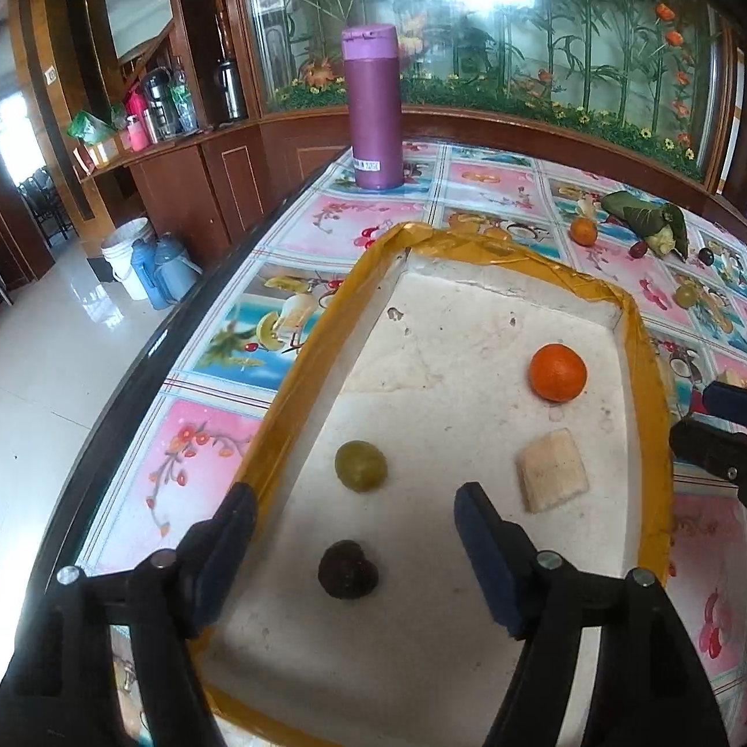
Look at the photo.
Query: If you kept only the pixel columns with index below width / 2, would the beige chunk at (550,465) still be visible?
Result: No
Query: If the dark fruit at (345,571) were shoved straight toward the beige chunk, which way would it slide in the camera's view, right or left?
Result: Right
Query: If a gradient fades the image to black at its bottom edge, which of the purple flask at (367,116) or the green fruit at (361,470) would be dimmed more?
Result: The green fruit
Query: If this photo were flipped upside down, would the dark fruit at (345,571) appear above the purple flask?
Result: Yes
